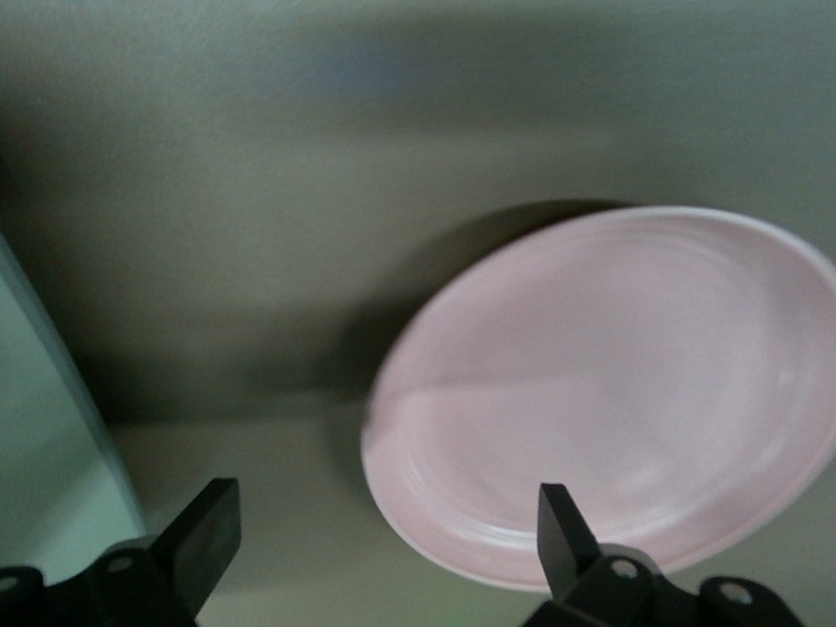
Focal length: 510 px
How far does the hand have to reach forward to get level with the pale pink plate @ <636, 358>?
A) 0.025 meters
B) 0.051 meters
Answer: B
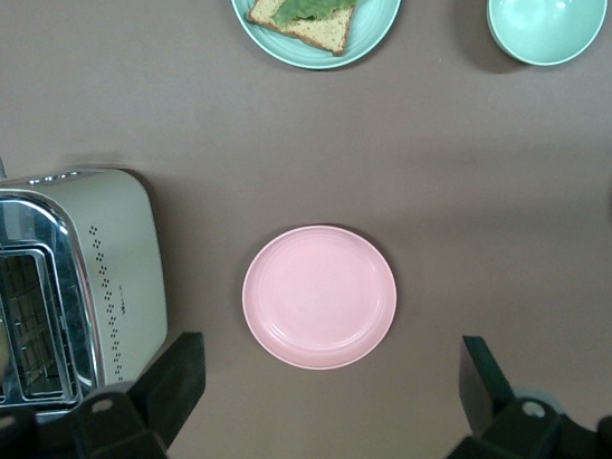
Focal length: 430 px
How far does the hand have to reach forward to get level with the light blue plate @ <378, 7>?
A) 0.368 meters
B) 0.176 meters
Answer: A
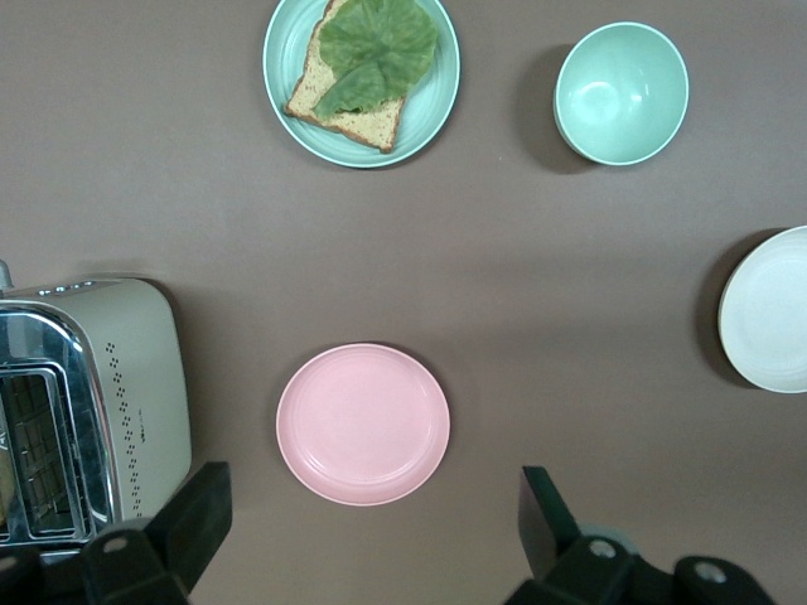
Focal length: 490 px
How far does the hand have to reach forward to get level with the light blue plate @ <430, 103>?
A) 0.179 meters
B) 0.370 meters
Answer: B
